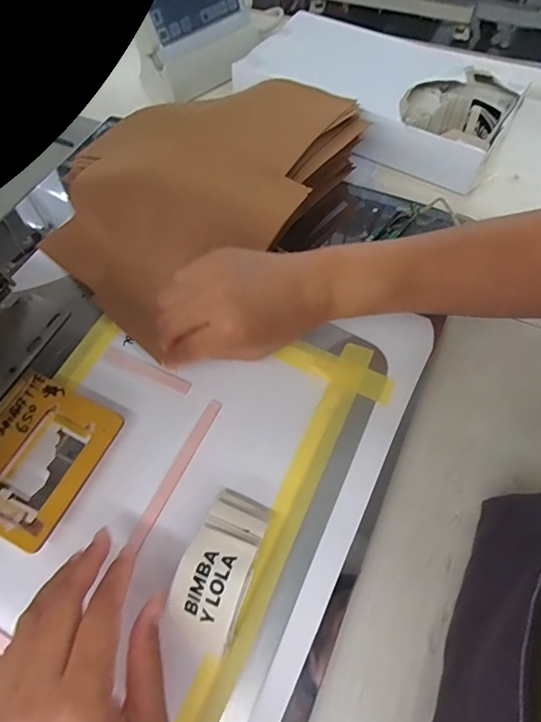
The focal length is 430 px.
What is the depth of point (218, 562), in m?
0.25
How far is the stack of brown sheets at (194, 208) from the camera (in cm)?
42.6
